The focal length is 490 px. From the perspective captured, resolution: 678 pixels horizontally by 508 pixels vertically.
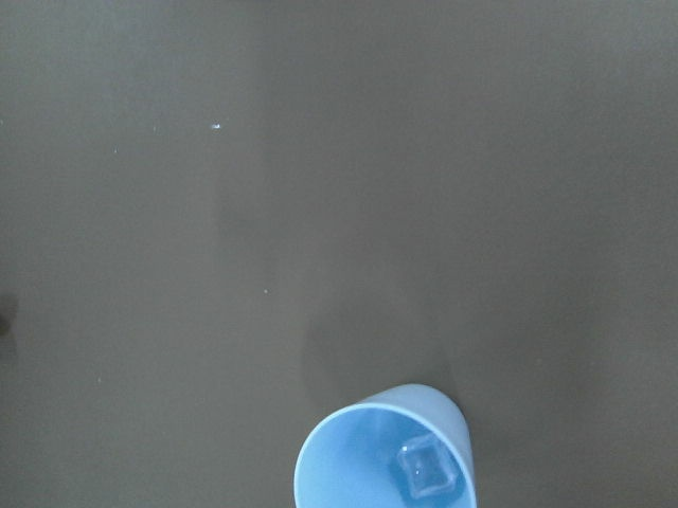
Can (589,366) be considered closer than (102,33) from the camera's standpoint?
Yes

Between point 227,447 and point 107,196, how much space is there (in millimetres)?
200

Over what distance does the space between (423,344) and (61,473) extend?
297mm

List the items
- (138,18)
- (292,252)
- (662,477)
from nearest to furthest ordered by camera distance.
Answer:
(662,477)
(292,252)
(138,18)

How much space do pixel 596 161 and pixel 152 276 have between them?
28.8 cm

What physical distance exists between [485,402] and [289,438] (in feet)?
0.401

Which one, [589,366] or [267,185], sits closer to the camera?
[589,366]

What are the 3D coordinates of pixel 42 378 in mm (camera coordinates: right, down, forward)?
(-231, 98, 379)

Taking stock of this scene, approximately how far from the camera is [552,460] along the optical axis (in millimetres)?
253

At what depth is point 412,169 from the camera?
0.284 meters

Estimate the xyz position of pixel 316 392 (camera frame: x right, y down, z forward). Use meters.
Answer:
(-0.015, 0.086, 0.300)

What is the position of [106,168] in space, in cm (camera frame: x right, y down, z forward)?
(-17.4, -6.2, 36.4)

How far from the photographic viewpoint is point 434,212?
10.96 inches

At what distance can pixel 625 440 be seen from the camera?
242 mm

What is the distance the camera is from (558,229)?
25.6 centimetres

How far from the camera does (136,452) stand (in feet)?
1.136

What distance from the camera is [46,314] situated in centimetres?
38.0

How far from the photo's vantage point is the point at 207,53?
0.336 meters

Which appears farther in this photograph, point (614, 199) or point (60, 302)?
point (60, 302)

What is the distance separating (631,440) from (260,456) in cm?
21.1

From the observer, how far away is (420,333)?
0.279 metres

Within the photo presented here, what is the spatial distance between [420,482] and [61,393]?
27.7 centimetres

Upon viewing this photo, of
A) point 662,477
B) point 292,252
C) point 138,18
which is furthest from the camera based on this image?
point 138,18
